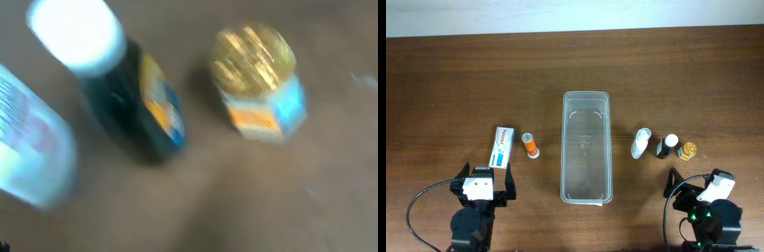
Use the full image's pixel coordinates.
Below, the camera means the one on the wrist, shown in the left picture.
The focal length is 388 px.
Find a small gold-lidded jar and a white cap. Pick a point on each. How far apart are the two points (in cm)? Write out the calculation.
Small gold-lidded jar: pixel (258, 81), depth: about 18.4 cm
White cap: pixel (76, 26), depth: about 15.3 cm
Gap in the image plane: about 8.1 cm
Depth gap = 18.4 - 15.3 = 3.1 cm
Straight-line distance = sqrt(gap in the image plane^2 + depth gap^2) = sqrt(8.1^2 + 3.1^2) = 8.7 cm
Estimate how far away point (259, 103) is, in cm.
18.6
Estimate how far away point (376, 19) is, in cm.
24.3
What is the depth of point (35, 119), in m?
0.21
